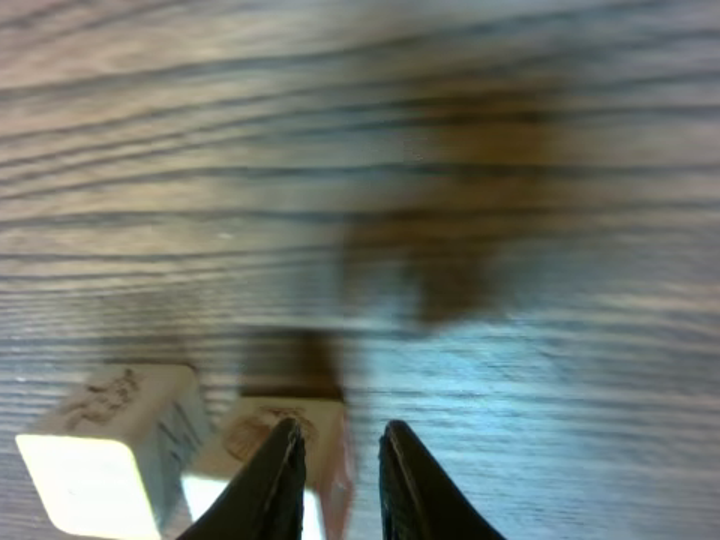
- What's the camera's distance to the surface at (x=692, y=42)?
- about 83 mm
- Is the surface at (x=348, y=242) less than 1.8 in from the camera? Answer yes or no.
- no
